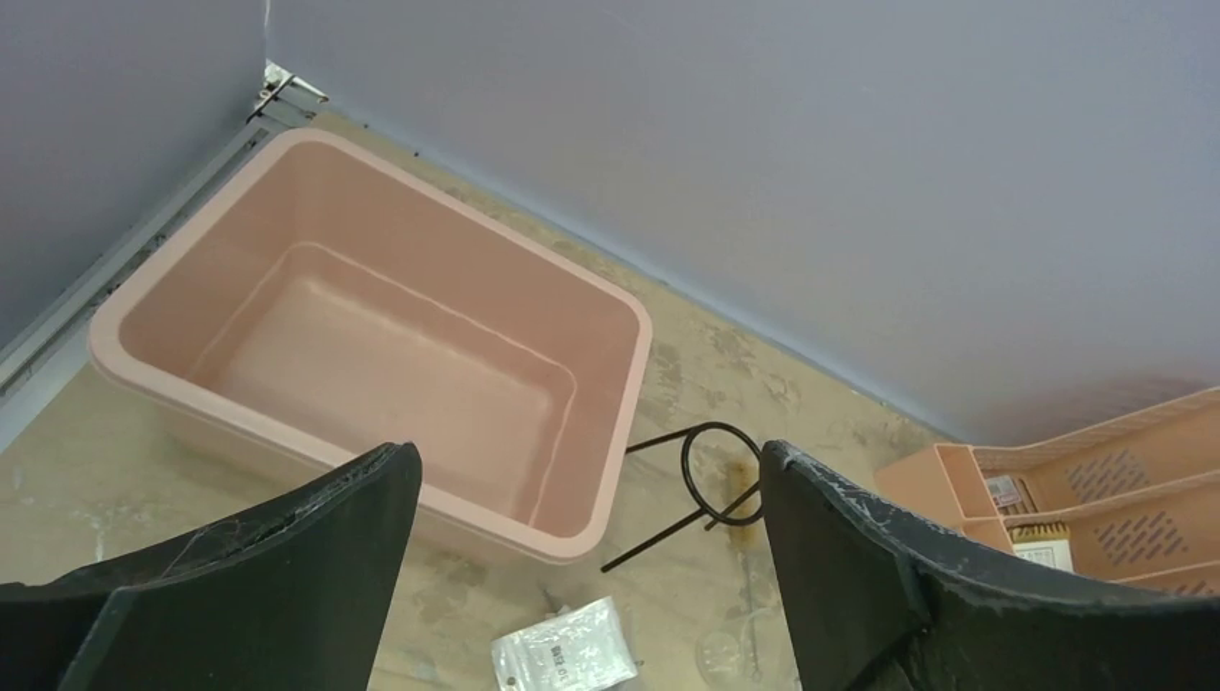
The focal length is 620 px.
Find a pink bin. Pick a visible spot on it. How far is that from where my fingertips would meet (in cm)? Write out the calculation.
Where the fingertips would meet: pixel (586, 456), depth: about 14.8 cm
Pink bin: pixel (344, 320), depth: about 51.4 cm
Forward = object depth - fingertip depth = 51.4 - 14.8 = 36.6 cm
Right of the fingertips: about -22.2 cm
Down from the fingertips: about -5.1 cm
Straight-line distance = sqrt(forward^2 + right^2 + down^2) = sqrt(36.6^2 + (-22.2)^2 + (-5.1)^2) = 43.1 cm
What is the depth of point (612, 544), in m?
0.530
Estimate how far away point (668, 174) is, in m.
0.620
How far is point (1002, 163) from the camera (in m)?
0.540
